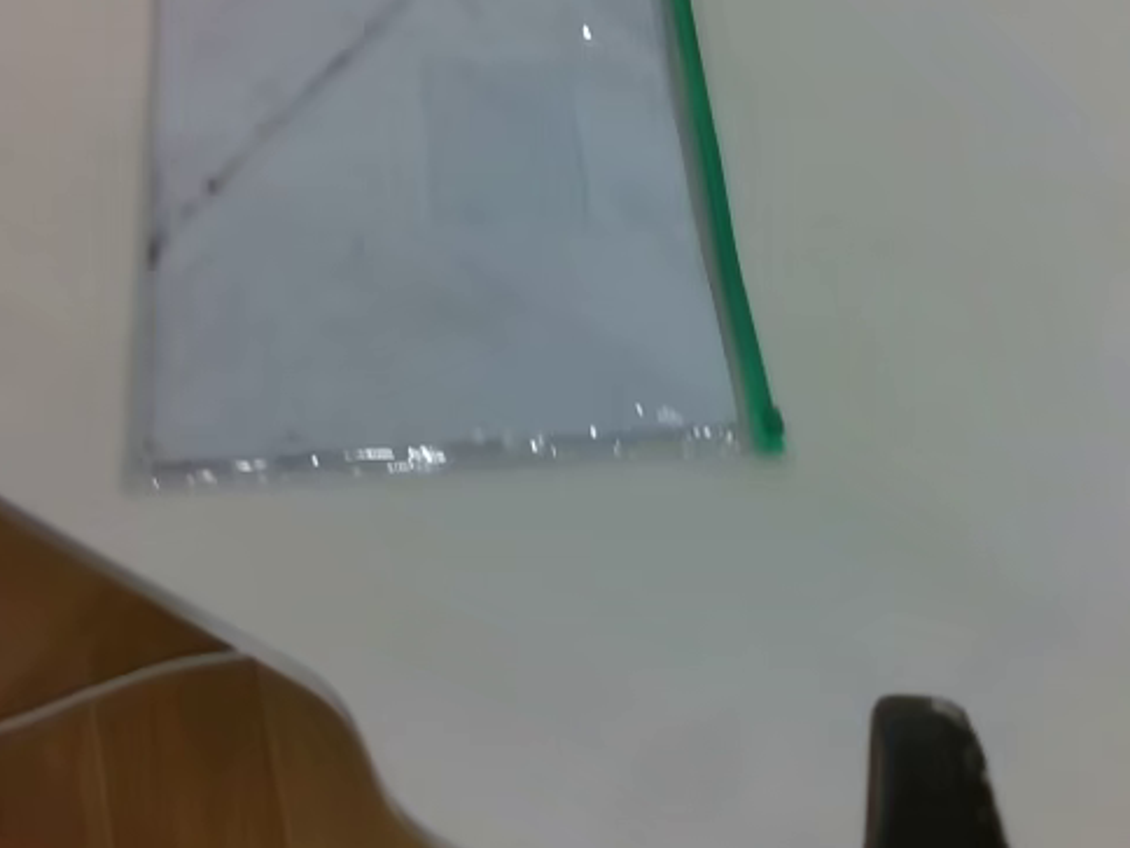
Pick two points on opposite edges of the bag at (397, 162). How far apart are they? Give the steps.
Actual size ≈ 23.5 cm
Edges: (145, 176), (716, 146)
Size in the image = sqrt((716 - 145)^2 + (176 - 146)^2) = 572 px
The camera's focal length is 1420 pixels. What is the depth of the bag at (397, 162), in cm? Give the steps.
Distance = focal length * actual size / size in the image = 1420 * 23.5 / 572 = 58.3 cm
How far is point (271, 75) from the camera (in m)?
0.605
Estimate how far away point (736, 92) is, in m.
0.635
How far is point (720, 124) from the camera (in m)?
0.624
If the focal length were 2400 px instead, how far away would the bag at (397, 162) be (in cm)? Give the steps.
Distance = focal length * actual size / size in the image = 2400 * 23.5 / 572 = 98.6 cm
